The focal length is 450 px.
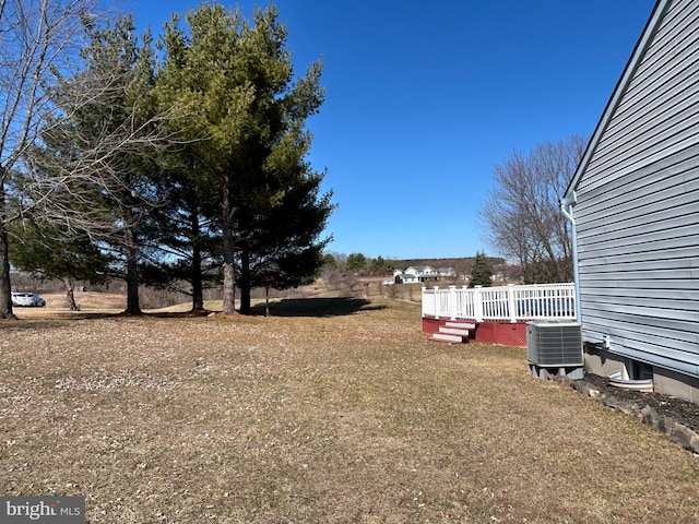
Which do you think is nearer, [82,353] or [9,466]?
[9,466]

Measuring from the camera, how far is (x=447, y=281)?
66.1 metres

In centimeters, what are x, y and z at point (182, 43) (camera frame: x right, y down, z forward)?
(-551, -725, 1499)

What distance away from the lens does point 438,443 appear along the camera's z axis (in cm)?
409

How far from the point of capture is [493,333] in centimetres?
1058

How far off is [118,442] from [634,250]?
6.72 m

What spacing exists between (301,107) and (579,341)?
13228 millimetres

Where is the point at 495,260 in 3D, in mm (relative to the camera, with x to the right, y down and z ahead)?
(10680, -120, 33188)

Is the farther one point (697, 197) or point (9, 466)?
point (697, 197)

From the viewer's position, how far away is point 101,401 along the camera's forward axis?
5254 millimetres

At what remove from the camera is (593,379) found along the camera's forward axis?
6844 mm

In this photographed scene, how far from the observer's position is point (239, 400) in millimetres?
5445

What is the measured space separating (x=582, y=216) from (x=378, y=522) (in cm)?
697

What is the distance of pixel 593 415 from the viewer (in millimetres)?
4938

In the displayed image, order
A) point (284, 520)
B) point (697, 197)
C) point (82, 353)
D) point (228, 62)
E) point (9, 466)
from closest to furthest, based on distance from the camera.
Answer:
point (284, 520), point (9, 466), point (697, 197), point (82, 353), point (228, 62)

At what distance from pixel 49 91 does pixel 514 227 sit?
21.0m

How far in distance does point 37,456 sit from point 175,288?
16.1 m

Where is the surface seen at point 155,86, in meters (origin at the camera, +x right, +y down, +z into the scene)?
(-5.97, -5.40, 13.96)

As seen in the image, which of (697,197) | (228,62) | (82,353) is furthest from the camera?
(228,62)

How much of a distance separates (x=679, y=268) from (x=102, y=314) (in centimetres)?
1781

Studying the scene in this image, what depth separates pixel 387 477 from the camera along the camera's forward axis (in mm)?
3406

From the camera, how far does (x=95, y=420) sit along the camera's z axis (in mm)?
4590

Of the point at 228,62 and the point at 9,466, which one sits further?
the point at 228,62
